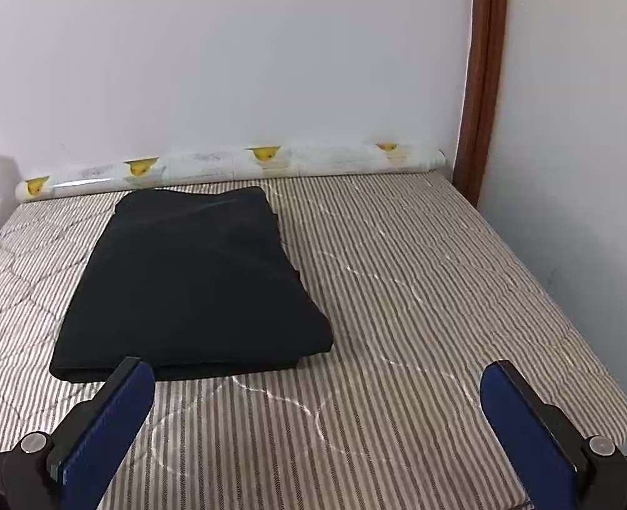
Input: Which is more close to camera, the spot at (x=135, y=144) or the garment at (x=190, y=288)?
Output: garment at (x=190, y=288)
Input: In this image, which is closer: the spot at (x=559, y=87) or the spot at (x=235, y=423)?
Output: spot at (x=235, y=423)
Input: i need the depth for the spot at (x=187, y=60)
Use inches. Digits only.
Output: 24.4
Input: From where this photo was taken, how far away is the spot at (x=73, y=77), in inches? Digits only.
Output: 23.1
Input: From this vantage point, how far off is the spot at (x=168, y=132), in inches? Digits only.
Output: 27.1
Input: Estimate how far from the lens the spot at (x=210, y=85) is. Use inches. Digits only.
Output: 25.8
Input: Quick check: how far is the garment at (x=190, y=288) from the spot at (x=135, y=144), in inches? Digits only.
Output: 17.9
